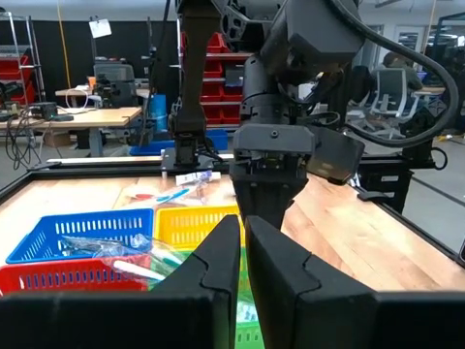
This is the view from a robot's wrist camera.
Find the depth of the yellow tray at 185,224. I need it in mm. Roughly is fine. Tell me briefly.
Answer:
Roughly 443 mm from the viewpoint.
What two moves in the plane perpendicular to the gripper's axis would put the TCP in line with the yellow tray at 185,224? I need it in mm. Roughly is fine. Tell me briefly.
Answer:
Move 53 mm left and 157 mm down.
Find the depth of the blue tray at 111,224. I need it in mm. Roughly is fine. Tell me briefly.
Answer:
Roughly 425 mm from the viewpoint.
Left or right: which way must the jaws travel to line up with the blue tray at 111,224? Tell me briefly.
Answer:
Left!
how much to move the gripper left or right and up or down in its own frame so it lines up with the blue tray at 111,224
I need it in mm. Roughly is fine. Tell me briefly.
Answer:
The gripper should go 151 mm left and 148 mm down.
